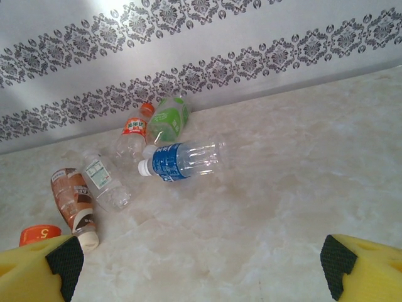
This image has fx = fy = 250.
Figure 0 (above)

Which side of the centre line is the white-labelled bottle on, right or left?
left
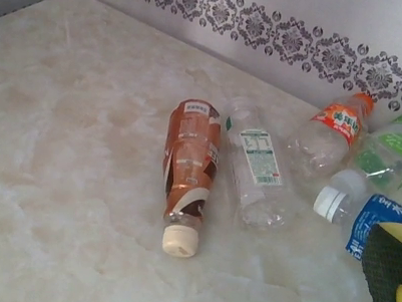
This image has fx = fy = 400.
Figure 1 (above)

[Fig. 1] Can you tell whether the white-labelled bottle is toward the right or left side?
right
